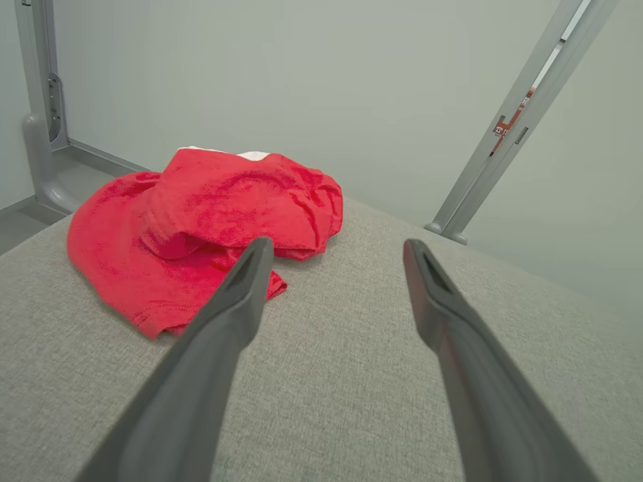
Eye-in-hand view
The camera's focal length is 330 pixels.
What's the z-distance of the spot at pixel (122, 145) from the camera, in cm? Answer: 87.5 cm
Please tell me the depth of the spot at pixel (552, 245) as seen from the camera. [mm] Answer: 708 mm
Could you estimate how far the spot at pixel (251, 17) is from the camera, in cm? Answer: 62.7 cm
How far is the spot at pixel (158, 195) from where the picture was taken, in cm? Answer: 25.6 cm
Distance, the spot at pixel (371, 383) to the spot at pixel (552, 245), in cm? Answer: 68.1 cm
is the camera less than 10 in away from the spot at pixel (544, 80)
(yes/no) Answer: no
